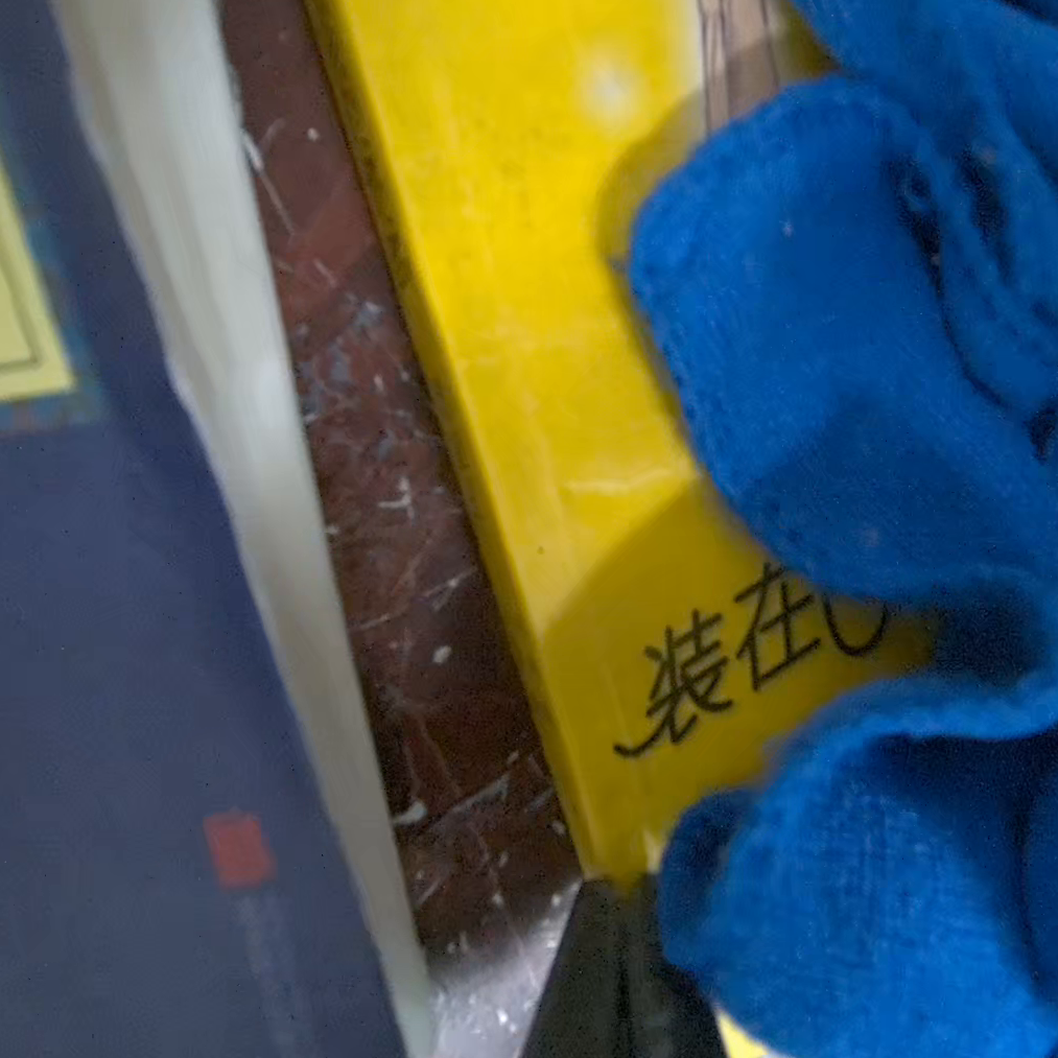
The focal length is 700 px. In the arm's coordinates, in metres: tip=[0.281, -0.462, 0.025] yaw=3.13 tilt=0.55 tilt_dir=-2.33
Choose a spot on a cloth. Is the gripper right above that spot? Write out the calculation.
Cloth: at (875, 318)
Where the gripper would land: (624, 911)
Gap right in the picture: about 0.032 m
Gap up in the picture: about 0.074 m
Picture right, in the arm's axes = (cos(yaw), sin(yaw)) = (cos(3.13), sin(3.13)) = (-1.000, 0.012)
Picture up, in the arm's axes = (-sin(yaw), cos(yaw)) = (-0.012, -1.000)
Move = gap right * picture right + gap up * picture up = 0.032 * (-1.000, 0.012) + 0.074 * (-0.012, -1.000) = (-0.033, -0.074) m
Goal = tip + move = (0.281, -0.462) + (-0.033, -0.074) = (0.248, -0.536) m
Length of the move = sqrt((-0.033)^2 + (-0.074)^2) = 0.081 m
Lined up (within 0.02 m)? 0.081 >= 0.02, so no
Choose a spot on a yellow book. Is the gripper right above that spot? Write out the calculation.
Yellow book: at (548, 34)
Where the gripper would land: (624, 911)
Gap right in the picture: about -0.010 m
Gap up in the picture: about 0.103 m
Picture right, in the arm's axes = (cos(yaw), sin(yaw)) = (cos(3.13), sin(3.13)) = (-1.000, 0.012)
Picture up, in the arm's axes = (-sin(yaw), cos(yaw)) = (-0.012, -1.000)
Move = gap right * picture right + gap up * picture up = -0.010 * (-1.000, 0.012) + 0.103 * (-0.012, -1.000) = (0.009, -0.103) m
Goal = tip + move = (0.281, -0.462) + (0.009, -0.103) = (0.290, -0.565) m
Length of the move = sqrt(0.009^2 + (-0.103)^2) = 0.103 m
Lined up (within 0.02 m)? 0.103 >= 0.02, so no
